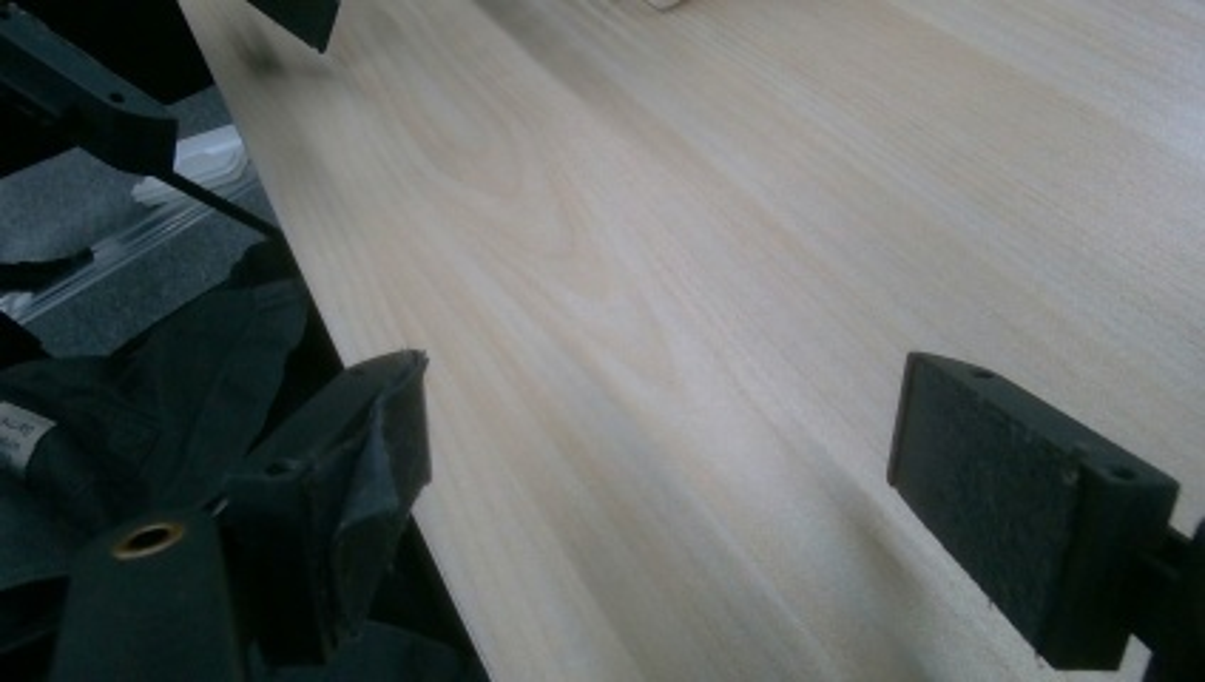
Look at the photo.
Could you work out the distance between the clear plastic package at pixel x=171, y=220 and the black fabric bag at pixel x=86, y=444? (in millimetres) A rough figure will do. It's about 1168 mm.
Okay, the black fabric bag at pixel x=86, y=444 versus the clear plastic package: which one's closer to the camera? That's the black fabric bag.
